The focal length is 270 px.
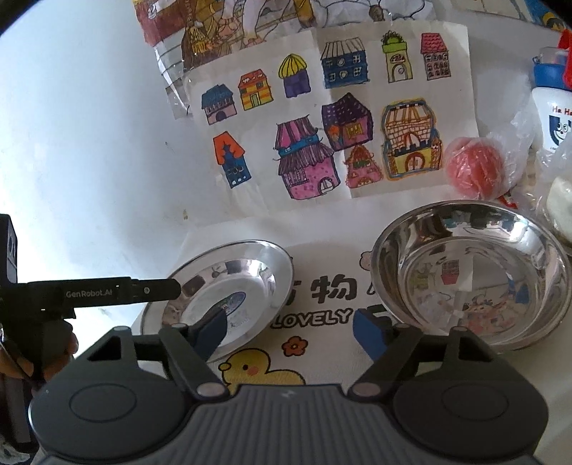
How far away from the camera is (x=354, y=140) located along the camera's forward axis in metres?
0.313

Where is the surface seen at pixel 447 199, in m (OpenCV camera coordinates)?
(0.196, -0.060, 0.283)

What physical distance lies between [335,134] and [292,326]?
23.8 cm

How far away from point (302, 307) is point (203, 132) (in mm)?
280

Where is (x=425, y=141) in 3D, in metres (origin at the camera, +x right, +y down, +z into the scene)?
(0.178, -0.139, 0.292)

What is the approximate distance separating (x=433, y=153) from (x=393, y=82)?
10.7cm

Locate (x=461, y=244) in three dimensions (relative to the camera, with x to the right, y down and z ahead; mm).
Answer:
(154, -3, 200)

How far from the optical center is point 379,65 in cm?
25.1

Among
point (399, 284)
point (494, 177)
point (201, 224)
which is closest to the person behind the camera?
point (399, 284)

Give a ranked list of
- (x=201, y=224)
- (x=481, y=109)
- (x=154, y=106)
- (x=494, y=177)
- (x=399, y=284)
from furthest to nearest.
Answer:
(x=201, y=224) → (x=154, y=106) → (x=481, y=109) → (x=494, y=177) → (x=399, y=284)

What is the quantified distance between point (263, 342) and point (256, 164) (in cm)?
25.0

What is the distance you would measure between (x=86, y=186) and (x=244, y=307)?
46.8 centimetres

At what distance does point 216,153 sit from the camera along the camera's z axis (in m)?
0.356

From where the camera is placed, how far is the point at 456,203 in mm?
217

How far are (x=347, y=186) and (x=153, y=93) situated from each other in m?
0.324

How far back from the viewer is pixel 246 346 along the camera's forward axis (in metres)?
0.204

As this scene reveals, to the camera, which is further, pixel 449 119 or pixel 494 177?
pixel 449 119

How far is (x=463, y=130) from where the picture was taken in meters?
0.271

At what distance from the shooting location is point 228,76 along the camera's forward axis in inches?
11.25

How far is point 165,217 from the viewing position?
44.0 centimetres

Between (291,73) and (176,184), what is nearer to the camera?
(291,73)

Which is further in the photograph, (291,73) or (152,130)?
(152,130)

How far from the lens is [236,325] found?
0.739 ft
